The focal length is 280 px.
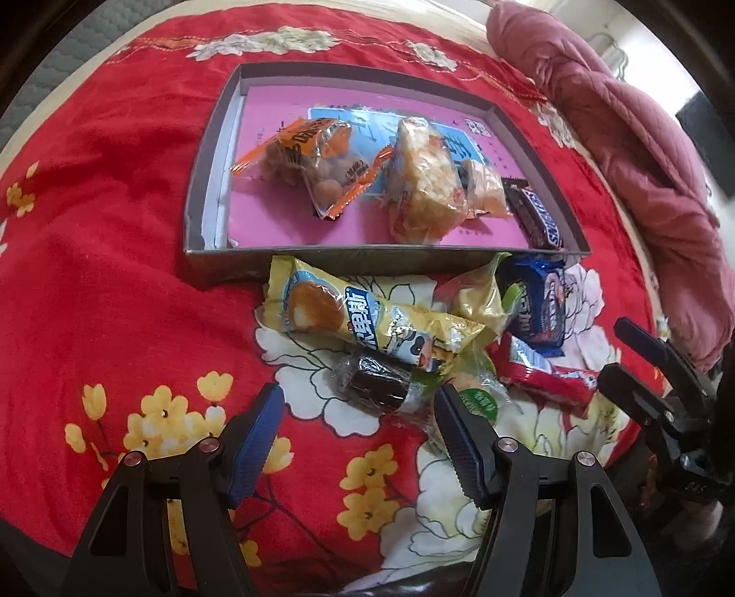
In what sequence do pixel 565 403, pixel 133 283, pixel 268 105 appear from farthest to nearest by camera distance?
pixel 268 105 → pixel 565 403 → pixel 133 283

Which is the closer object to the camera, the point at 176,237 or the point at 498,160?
the point at 176,237

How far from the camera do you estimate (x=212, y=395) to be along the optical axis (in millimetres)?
112

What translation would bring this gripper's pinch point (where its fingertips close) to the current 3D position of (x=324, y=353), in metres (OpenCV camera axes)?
(-0.018, -0.016, 0.009)

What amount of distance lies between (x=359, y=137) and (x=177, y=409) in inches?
8.75

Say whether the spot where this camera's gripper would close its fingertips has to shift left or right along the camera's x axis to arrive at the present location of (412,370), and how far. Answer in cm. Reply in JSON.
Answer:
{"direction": "right", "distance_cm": 2.5}

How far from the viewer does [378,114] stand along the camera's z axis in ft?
0.710

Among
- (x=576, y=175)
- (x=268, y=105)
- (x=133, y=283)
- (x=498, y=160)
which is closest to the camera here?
(x=133, y=283)

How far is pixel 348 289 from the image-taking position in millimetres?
128

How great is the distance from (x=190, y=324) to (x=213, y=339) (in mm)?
14

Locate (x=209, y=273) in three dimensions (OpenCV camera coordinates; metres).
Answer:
(-0.073, -0.020, 0.120)

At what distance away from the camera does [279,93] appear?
0.197 meters

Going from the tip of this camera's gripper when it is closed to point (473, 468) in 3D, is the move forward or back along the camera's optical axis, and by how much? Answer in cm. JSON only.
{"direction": "back", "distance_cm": 6.1}

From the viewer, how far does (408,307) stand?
13.8cm

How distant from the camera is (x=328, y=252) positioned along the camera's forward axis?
0.125 metres

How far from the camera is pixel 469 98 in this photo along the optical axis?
24.7 cm

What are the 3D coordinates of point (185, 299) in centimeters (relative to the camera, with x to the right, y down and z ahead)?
(-8.5, -0.8, 11.8)

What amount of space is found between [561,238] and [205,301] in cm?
26.9

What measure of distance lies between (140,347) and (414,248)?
5.62 inches

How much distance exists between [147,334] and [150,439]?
0.050m

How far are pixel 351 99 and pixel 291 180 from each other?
153mm

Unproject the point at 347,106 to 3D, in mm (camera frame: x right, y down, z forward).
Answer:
(-14, -193, 211)

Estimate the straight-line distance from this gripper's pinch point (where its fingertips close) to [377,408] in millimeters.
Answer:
15

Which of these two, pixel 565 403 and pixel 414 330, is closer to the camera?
pixel 414 330

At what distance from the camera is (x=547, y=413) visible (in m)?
0.156

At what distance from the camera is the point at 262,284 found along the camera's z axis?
0.452 feet

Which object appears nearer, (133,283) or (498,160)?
(133,283)
